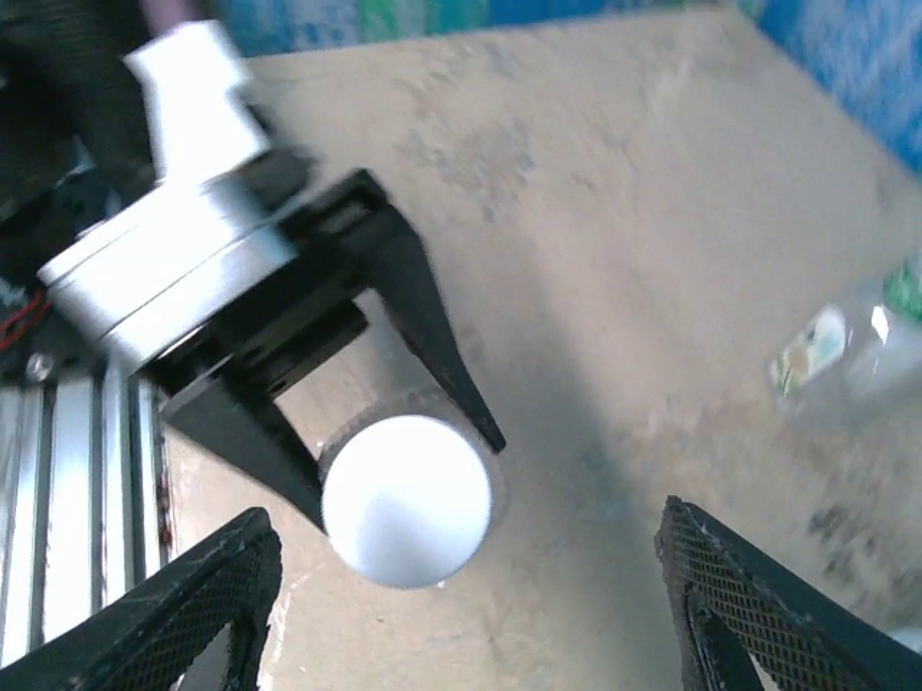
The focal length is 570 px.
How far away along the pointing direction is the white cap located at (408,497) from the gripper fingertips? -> 2.8 cm
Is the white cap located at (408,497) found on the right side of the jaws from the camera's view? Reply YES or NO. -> NO
